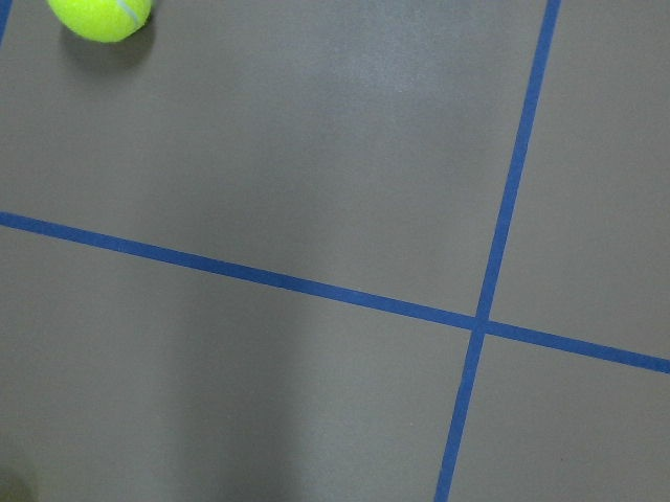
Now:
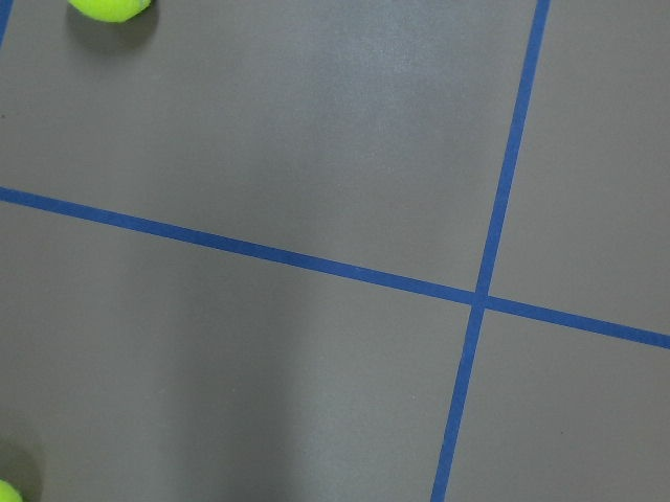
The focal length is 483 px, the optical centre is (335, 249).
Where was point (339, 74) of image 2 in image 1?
[339, 94]
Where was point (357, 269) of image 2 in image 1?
[356, 293]
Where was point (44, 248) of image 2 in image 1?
[40, 271]
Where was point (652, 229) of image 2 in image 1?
[658, 253]
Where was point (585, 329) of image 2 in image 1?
[587, 355]
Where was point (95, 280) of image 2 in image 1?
[91, 304]
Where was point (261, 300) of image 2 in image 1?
[258, 325]
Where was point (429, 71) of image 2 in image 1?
[431, 90]
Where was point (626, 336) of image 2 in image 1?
[629, 362]
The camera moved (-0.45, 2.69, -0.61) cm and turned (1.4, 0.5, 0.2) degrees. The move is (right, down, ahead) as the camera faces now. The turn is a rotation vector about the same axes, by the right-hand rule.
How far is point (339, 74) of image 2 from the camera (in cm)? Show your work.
Match in image 1: (339, 94)
Lens distortion: small
Without the rotation = (339, 94) rotated by (-1.4, -0.5, -0.2) degrees = (334, 107)
Disparity in y = 107 − 74 = 33 px
Pixels from centre = 107 − 249 = -142 px
Depth = (focal length × move down − pixels from centre × move ahead) ÷ disparity = (483 × 2.69 − (-142) × (-0.61)) ÷ 33 = (1299.27 − 86.62) ÷ 33 = 1212.65 ÷ 33 = 36.7 cm
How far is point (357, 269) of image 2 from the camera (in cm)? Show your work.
Match in image 1: (356, 293)
Lens distortion: small
Without the rotation = (356, 293) rotated by (-1.4, -0.5, -0.2) degrees = (352, 305)
Disparity in y = 305 − 269 = 36 px
Pixels from centre = 305 − 249 = 56 px
Depth = (focal length × move down − pixels from centre × move ahead) ÷ disparity = (483 × 2.69 − 56 × (-0.61)) ÷ 36 = (1299.27 − (-34.16)) ÷ 36 = 1333.43 ÷ 36 = 37.0 cm
